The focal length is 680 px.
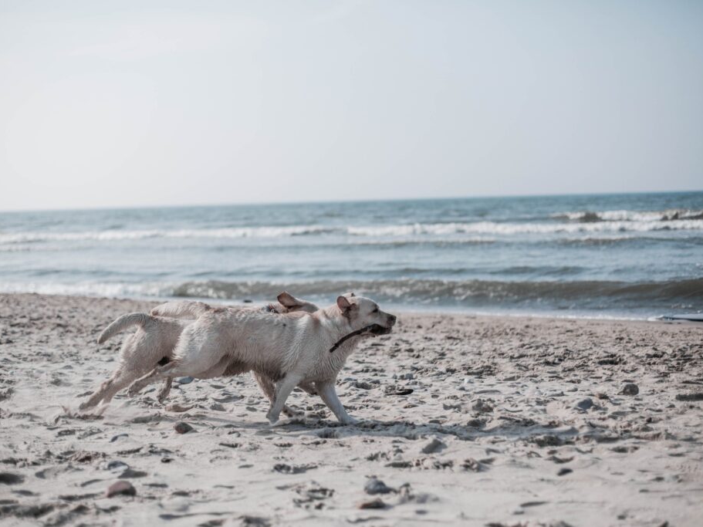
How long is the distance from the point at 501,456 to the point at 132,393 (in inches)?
136

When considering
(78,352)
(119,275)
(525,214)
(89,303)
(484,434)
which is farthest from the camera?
(525,214)

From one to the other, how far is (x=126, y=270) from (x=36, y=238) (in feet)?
71.3

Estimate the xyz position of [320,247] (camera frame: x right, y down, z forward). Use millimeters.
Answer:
(-1413, -740, 31017)

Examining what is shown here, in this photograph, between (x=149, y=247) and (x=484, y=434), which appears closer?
(x=484, y=434)

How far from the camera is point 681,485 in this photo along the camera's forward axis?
14.4 feet

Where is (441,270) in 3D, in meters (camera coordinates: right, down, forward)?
(2.77, 0.22, 21.05)

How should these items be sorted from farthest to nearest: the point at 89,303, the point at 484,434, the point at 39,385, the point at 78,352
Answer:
1. the point at 89,303
2. the point at 78,352
3. the point at 39,385
4. the point at 484,434

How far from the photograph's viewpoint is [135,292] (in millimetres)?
20532

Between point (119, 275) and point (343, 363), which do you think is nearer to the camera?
point (343, 363)

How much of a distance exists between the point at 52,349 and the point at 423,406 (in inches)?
237

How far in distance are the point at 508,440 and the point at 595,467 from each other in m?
0.82

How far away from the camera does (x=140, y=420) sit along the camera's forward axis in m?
6.27

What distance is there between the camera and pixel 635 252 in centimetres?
2219

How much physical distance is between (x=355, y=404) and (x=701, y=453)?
129 inches

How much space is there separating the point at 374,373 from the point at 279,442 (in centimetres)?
318

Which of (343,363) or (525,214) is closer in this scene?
(343,363)

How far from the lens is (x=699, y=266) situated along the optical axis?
18.3m

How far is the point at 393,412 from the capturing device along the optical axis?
261 inches

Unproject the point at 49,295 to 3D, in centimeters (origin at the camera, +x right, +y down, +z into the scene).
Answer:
(-824, 86, 1843)

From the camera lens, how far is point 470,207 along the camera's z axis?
61571 mm

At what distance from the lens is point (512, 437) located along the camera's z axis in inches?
219

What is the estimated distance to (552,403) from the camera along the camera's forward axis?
661cm
